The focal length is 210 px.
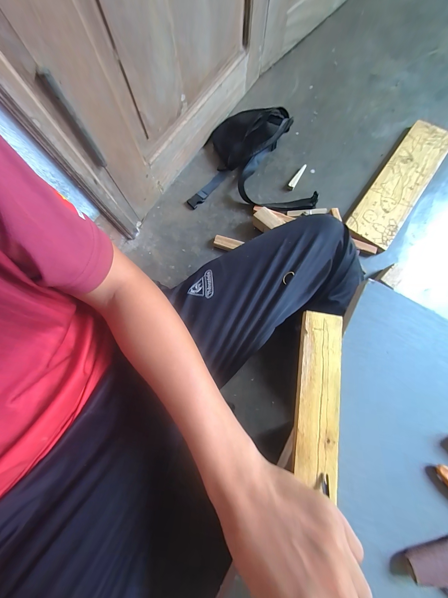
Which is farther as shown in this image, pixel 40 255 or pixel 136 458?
pixel 136 458

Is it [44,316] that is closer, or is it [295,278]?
[44,316]

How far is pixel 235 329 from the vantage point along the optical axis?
314 millimetres

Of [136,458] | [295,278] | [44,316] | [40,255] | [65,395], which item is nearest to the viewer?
[40,255]

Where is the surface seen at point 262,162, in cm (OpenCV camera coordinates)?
(10.9, -38.0, 58.8)

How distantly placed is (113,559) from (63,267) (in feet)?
0.945

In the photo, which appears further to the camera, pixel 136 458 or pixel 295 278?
pixel 295 278

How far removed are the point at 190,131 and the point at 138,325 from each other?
54.2 cm

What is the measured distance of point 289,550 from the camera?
0.497ft

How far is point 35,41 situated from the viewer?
0.239m

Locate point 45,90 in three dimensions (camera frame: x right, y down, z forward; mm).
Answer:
(-222, -259, 262)

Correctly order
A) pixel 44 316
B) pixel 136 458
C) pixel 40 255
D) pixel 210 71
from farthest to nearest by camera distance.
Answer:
pixel 210 71
pixel 136 458
pixel 44 316
pixel 40 255

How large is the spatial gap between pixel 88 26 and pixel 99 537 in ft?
1.989

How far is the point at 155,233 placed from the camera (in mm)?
540

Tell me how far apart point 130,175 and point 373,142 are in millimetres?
687

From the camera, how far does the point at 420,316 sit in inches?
10.01

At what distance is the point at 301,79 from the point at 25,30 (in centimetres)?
78.5

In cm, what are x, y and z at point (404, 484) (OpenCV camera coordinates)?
(18.2, 18.6, 21.2)

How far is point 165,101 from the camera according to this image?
1.397ft

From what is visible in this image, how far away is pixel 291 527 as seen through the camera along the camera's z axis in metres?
0.160

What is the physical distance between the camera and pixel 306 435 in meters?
0.207

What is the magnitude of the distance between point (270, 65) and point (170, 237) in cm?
66.0

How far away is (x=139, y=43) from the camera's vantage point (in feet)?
1.107
